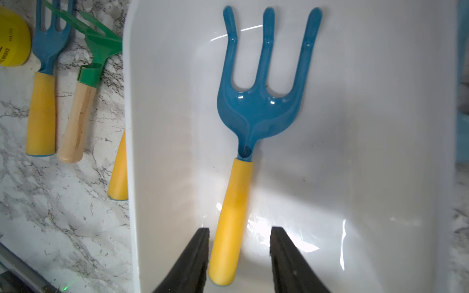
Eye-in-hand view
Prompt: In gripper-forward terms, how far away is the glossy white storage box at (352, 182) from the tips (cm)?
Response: 4.0

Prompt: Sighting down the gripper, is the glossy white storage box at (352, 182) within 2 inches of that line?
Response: nope

